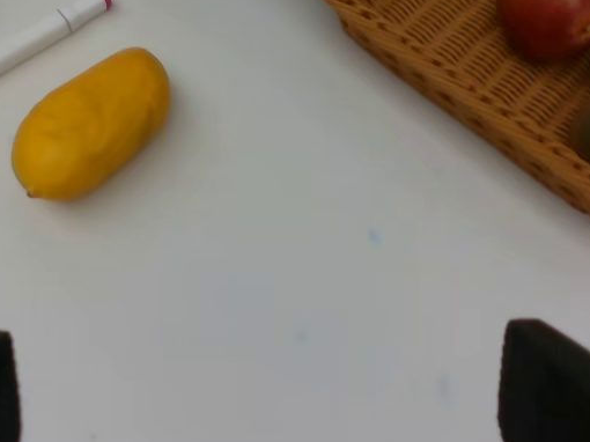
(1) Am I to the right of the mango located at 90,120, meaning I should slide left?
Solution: yes
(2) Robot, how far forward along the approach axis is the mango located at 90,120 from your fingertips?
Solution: About 29.3 centimetres.
